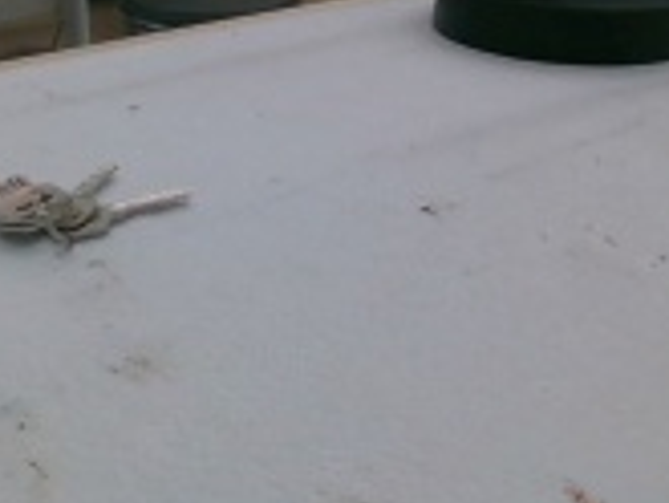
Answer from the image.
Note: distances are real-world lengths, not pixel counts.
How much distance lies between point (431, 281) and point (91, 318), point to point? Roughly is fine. 0.10 m
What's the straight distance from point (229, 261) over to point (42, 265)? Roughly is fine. 0.06 m
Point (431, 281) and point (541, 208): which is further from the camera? point (541, 208)
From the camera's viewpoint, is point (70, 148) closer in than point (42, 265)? no
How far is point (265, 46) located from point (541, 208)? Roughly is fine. 0.22 m
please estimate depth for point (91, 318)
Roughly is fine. 0.24 m
